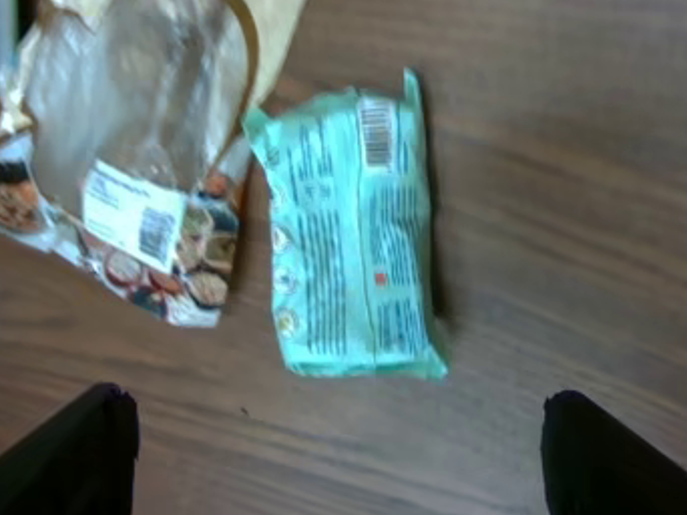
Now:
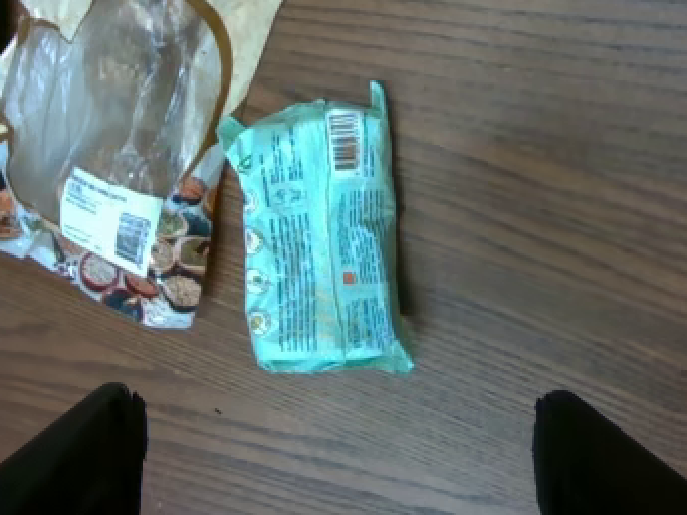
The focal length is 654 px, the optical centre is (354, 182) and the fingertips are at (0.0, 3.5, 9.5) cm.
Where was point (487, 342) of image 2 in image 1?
[526, 348]
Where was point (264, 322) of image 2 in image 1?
[291, 324]
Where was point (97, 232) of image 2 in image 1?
[121, 227]
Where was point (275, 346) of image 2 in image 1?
[303, 348]
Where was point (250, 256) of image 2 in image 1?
[277, 254]
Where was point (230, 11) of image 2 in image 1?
out of view
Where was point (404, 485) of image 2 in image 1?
[437, 493]
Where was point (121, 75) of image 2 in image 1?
[144, 65]
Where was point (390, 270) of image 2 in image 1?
[424, 271]
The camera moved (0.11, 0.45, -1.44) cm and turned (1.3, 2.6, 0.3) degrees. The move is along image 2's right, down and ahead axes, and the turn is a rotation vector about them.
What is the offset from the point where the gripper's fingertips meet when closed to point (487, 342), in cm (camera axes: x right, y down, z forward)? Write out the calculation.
In image 1: (526, 348)
Lens distortion: small
Without the rotation = (526, 348) rotated by (-1.3, -2.6, -0.3) degrees = (496, 361)
Disparity in y = 361 − 342 = 19 px
Pixels from centre = 361 − 182 = 179 px
Depth = (focal length × move down − pixels from centre × move ahead) ÷ disparity = (654 × 0.45 − 179 × (-1.44)) ÷ 19 = (294.3 − (-257.76)) ÷ 19 = 552.06 ÷ 19 = 29.1 cm
Right of the camera = (x − centre x) × depth ÷ focal length = (487 − 354) × 29.1 ÷ 654 = 5.9 cm
Down from the camera = (y − centre y) × depth ÷ focal length = (342 − 182) × 29.1 ÷ 654 = 7.1 cm
Offset = (right, down, depth) − fingertips = (5.9, 7.1, 29.1) − (0.0, 3.5, 9.5) = (5.9, 3.6, 19.6) cm
Between the fingers? no
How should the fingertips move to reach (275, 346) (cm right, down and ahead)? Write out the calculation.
In image 1: (303, 348)
Lens distortion: small
Without the rotation = (303, 348) rotated by (-1.3, -2.6, -0.3) degrees = (274, 365)
Disparity in y = 365 − 346 = 19 px
Pixels from centre = 365 − 182 = 183 px
Depth = (focal length × move down − pixels from centre × move ahead) ÷ disparity = (654 × 0.45 − 183 × (-1.44)) ÷ 19 = (294.3 − (-263.52)) ÷ 19 = 557.82 ÷ 19 = 29.4 cm
Right of the camera = (x − centre x) × depth ÷ focal length = (275 − 354) × 29.4 ÷ 654 = -3.6 cm
Down from the camera = (y − centre y) × depth ÷ focal length = (346 − 182) × 29.4 ÷ 654 = 7.4 cm
Offset = (right, down, depth) − fingertips = (-3.6, 7.4, 29.4) − (0.0, 3.5, 9.5) = (-3.6, 3.9, 19.9) cm
Between the fingers? no
